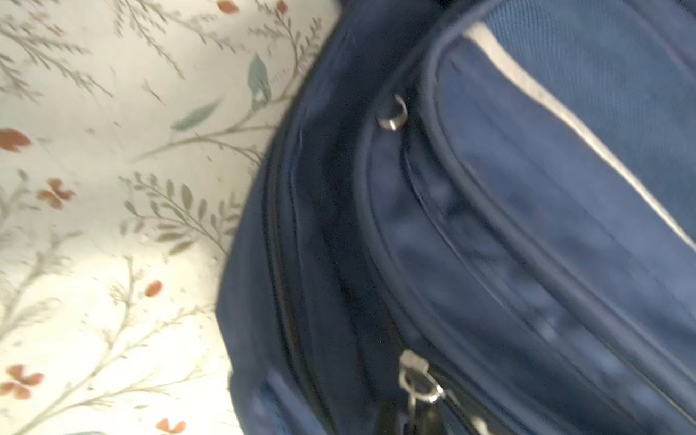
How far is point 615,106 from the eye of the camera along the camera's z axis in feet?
0.422

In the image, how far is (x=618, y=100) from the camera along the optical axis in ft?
0.424

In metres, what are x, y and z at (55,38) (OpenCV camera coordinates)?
(-0.128, -0.076, 0.183)

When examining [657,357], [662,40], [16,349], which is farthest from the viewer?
[16,349]

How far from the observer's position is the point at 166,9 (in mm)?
194

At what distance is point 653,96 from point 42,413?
290 mm

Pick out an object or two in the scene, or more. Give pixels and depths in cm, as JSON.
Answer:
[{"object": "student bag", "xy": [613, 224], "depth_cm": 9.9}]

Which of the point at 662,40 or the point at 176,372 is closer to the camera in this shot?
the point at 662,40

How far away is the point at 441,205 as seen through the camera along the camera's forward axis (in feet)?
0.334

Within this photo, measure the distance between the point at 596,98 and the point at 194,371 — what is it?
8.54 inches

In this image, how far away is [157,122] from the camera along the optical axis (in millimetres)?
191

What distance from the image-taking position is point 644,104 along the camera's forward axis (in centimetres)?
13.0

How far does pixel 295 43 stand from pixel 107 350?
169 millimetres

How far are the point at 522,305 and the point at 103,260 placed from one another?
183 mm

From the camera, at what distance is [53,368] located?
18.0 cm

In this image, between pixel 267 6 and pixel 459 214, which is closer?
pixel 459 214

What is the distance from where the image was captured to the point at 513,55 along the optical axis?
12.2 cm

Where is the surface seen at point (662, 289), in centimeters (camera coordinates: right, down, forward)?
(9.4, 2.0, 9.3)
